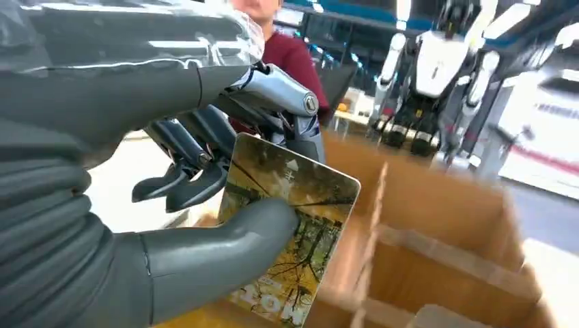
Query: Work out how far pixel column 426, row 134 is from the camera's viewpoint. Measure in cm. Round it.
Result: 189 centimetres.
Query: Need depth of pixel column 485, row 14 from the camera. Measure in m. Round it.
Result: 1.57 metres.
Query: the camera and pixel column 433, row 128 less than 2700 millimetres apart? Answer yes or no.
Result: Yes.
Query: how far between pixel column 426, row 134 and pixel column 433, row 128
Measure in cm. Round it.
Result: 6 centimetres.
